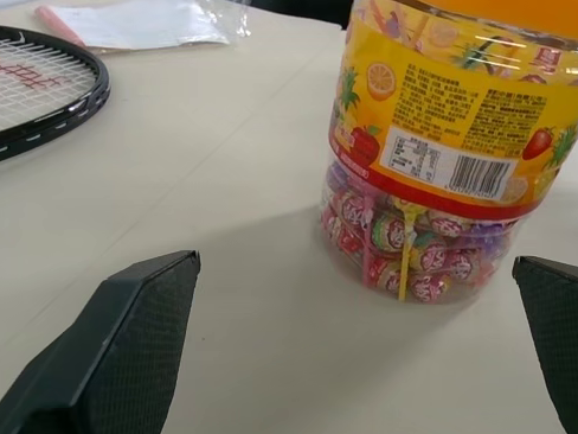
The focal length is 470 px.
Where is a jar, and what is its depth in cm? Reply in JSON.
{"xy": [479, 59], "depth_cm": 19.2}
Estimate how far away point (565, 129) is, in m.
0.210
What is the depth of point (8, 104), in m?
0.371
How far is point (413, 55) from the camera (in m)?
0.202
